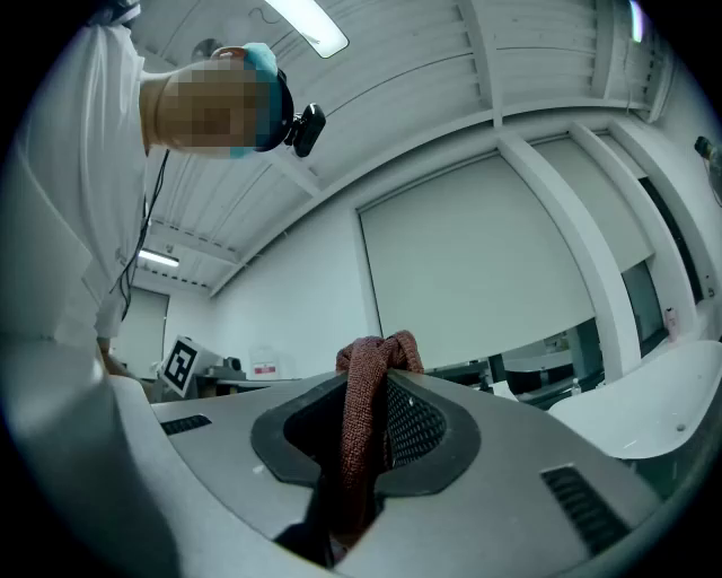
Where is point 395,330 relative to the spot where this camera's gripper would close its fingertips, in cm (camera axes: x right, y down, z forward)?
(22.8, 27.6, 114.0)

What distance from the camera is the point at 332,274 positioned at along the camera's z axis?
145.8 centimetres

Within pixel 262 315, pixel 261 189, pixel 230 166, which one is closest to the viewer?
pixel 230 166

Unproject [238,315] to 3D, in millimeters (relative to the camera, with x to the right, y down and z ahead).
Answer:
(-1991, 454, 2280)

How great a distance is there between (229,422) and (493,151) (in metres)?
2.137

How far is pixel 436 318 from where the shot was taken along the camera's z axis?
1123 millimetres

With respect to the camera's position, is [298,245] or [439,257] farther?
[298,245]

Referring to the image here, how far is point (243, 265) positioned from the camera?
2415 millimetres

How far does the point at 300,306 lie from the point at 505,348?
167.8 centimetres

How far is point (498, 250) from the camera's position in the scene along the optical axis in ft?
3.311

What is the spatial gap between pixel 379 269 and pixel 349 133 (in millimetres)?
1248

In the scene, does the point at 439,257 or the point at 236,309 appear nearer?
the point at 439,257

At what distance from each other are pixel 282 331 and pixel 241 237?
1.549 meters

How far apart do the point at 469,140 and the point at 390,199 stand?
3.084 ft

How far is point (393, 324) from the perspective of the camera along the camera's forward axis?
126.5 centimetres

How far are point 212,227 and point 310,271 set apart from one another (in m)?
1.653

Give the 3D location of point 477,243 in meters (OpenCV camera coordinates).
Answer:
(0.815, -0.316, 1.093)

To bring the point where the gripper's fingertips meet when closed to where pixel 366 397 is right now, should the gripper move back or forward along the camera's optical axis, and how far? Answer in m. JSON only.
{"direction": "back", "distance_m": 0.024}

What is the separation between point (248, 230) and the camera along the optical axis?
2000mm

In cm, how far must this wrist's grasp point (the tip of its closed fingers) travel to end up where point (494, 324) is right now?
117.9

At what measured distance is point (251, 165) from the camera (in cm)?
124.1

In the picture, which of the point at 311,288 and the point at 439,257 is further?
the point at 311,288

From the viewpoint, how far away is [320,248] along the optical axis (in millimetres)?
1613

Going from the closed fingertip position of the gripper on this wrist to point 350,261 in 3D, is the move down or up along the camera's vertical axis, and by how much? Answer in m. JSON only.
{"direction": "up", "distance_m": 0.262}

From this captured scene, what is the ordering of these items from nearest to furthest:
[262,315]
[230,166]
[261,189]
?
1. [230,166]
2. [261,189]
3. [262,315]

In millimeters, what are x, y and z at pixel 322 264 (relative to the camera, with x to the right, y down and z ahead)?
(-410, -204, 1552)

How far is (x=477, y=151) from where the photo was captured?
46.69 inches
